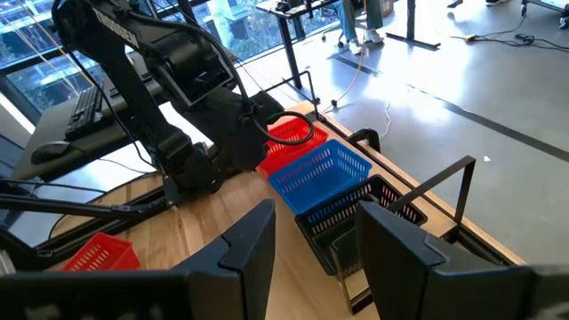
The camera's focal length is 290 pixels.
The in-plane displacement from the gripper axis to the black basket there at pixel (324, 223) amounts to 43 millimetres right and 200 millimetres down.
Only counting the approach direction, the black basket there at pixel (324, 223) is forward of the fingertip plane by 299 millimetres.
